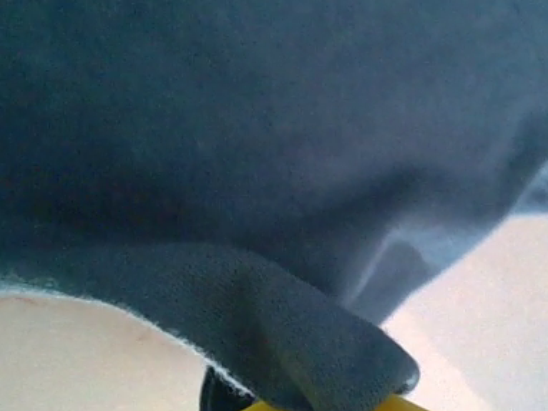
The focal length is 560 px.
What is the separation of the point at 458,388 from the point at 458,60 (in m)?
0.153

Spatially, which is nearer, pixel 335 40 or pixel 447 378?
pixel 335 40

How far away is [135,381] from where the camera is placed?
138mm

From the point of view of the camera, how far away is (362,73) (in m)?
0.117

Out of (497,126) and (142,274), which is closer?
(142,274)

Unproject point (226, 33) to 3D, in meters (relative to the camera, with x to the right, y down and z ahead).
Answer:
(-0.008, -0.030, 0.101)

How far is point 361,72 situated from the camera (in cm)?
11.7

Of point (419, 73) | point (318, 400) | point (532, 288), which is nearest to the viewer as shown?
point (318, 400)

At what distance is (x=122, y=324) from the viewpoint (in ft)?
0.414

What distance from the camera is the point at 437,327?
191mm

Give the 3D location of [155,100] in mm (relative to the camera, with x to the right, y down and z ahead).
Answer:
(-20, -18, 100)

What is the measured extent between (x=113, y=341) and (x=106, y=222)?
0.036 meters

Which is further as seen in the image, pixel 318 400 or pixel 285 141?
pixel 285 141

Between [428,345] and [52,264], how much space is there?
0.141 meters

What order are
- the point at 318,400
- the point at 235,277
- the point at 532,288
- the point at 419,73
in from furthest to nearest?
the point at 532,288 → the point at 419,73 → the point at 235,277 → the point at 318,400

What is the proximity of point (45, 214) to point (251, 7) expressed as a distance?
50mm

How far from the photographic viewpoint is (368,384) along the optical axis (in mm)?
83

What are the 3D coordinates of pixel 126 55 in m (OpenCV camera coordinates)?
(-0.024, -0.025, 0.095)

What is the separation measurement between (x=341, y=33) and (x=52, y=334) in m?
0.084

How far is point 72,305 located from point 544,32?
12.9cm

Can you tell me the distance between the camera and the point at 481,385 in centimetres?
23.8

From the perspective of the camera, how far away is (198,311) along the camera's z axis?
98 millimetres

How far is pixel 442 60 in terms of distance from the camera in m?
0.126
